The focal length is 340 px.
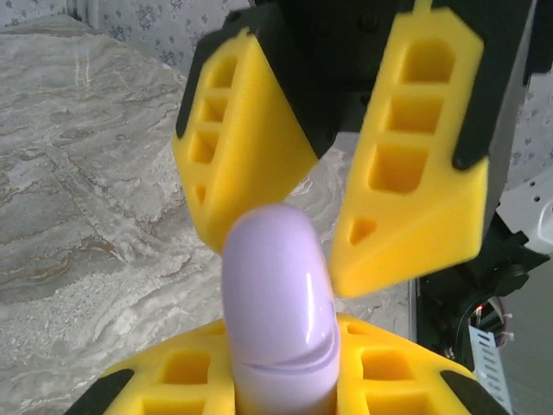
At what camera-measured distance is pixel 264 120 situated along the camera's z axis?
107mm

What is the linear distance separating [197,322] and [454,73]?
1.021ft

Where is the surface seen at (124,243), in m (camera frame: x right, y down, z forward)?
(-0.162, 0.037, 0.350)

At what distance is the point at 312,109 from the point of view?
5.14 inches

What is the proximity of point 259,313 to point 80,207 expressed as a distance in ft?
1.22

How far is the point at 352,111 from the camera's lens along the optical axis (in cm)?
13.8

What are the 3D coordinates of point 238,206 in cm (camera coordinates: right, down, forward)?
(-1.3, -0.1, 10.2)

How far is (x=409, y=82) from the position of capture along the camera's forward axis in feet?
0.25

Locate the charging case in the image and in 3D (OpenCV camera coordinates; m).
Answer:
(276, 294), at (-0.001, 0.014, 0.054)

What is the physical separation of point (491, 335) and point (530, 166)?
341 mm

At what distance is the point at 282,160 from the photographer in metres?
0.12

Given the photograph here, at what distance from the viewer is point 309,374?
0.06m

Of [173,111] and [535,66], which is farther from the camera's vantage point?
[173,111]

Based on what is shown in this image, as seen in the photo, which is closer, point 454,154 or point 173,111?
point 454,154

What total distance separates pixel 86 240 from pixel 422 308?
40.1 centimetres

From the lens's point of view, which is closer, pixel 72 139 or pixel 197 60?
pixel 197 60

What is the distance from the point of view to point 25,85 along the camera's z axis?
45.6 cm

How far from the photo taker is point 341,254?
0.07 m
